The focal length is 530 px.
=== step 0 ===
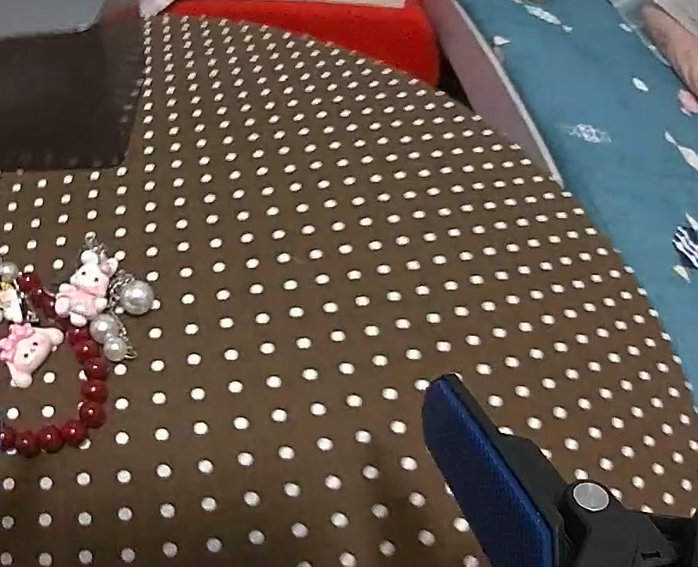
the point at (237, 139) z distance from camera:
0.232 metres.
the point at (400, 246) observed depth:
0.208 metres.
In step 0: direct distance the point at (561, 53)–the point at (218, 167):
1.040 metres.
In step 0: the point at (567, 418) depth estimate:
0.175 metres.
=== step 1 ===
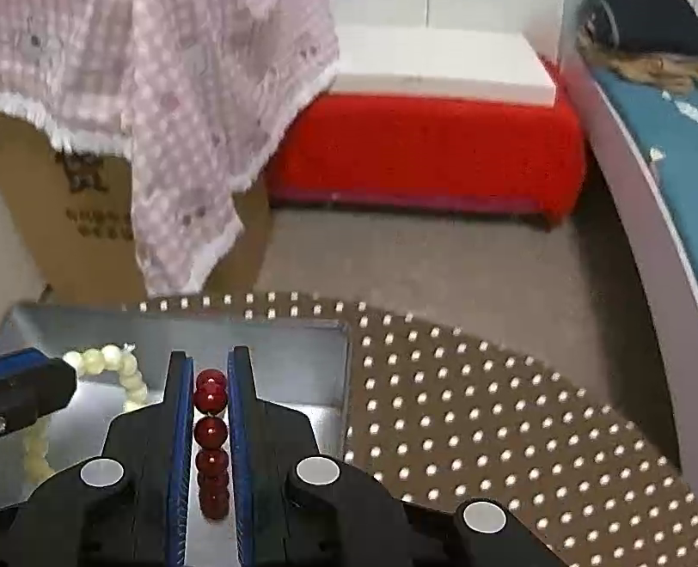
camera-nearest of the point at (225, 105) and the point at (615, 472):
The point at (615, 472).
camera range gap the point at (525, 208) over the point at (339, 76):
0.176 metres.
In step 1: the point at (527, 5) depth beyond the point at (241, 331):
1.039 metres.
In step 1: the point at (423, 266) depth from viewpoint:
1.272 metres.
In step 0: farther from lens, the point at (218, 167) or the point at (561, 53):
The point at (561, 53).
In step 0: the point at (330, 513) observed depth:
0.144 metres.
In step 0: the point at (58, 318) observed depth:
0.158 metres.
